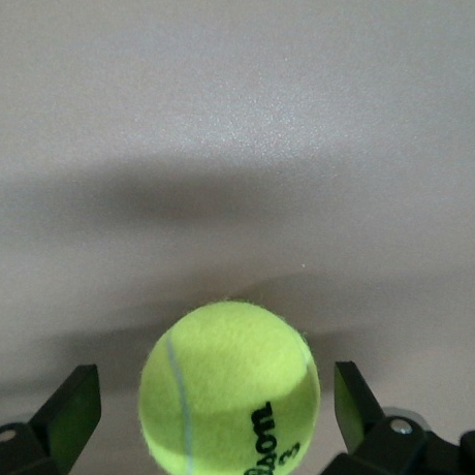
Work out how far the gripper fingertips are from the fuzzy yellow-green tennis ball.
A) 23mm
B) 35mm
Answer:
B
